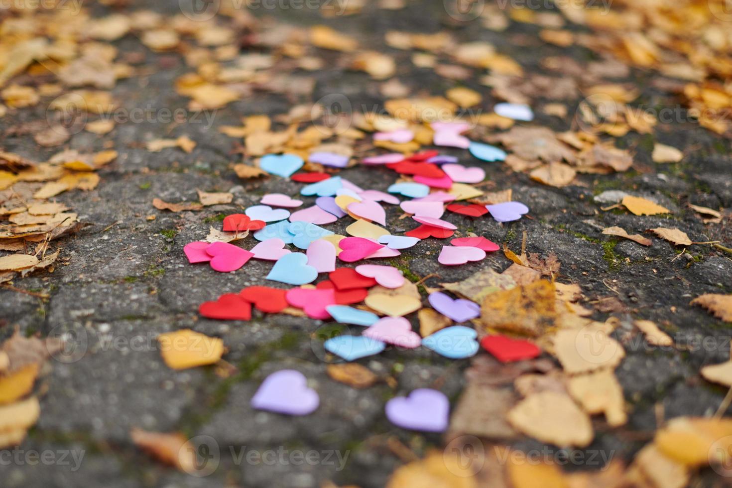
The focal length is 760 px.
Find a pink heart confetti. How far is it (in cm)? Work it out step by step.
Location: (394, 332)
Edge pixels: (369, 327), (421, 339)
Apparent size = √((421 - 369)² + (339 - 327)²) = 53 px
True size ≈ 2.8 cm
Distance = focal length × true size / apparent size = 760 × 2.8 / 53 = 40.2 cm
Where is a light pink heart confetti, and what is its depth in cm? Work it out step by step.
Location: (382, 274)
Edge pixels: (356, 266), (403, 282)
Apparent size = √((403 - 356)² + (282 - 266)²) = 50 px
True size ≈ 2.9 cm
Distance = focal length × true size / apparent size = 760 × 2.9 / 50 = 44.1 cm
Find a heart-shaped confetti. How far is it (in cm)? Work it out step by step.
Location: (286, 394)
Edge pixels: (256, 392), (319, 398)
Apparent size = √((319 - 256)² + (398 - 392)²) = 63 px
True size ≈ 3.0 cm
Distance = focal length × true size / apparent size = 760 × 3.0 / 63 = 36.2 cm
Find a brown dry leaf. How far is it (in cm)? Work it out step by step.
Location: (552, 419)
Edge pixels: (512, 408), (591, 431)
Apparent size = √((591 - 512)² + (431 - 408)²) = 82 px
True size ≈ 3.9 cm
Distance = focal length × true size / apparent size = 760 × 3.9 / 82 = 36.1 cm
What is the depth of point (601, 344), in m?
0.396
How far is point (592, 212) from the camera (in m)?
0.532
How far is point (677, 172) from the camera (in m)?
0.594
